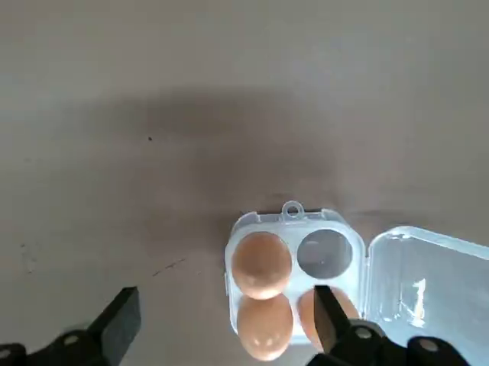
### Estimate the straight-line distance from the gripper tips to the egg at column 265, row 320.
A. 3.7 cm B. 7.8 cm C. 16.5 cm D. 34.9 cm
B

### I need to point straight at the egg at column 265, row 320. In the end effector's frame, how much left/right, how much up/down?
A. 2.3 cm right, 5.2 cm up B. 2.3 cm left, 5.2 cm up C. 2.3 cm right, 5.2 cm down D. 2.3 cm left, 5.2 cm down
C

